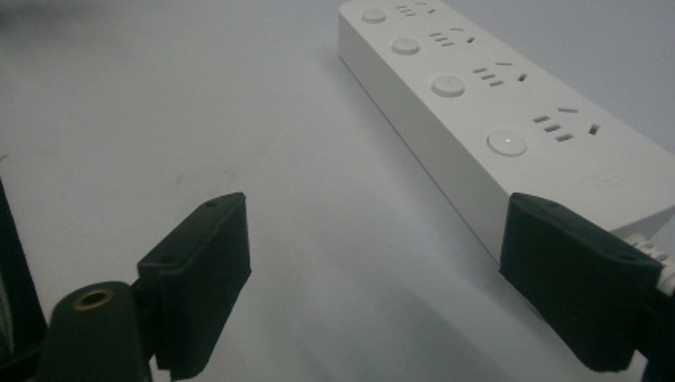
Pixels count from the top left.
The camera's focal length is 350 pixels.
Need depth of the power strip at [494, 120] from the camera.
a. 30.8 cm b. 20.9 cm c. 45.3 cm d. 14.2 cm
d
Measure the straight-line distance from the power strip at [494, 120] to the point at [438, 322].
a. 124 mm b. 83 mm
b
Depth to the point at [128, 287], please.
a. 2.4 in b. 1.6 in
a
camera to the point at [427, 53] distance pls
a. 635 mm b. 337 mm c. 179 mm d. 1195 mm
c
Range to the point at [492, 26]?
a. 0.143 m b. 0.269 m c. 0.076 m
b
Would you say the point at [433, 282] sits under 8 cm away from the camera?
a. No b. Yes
a
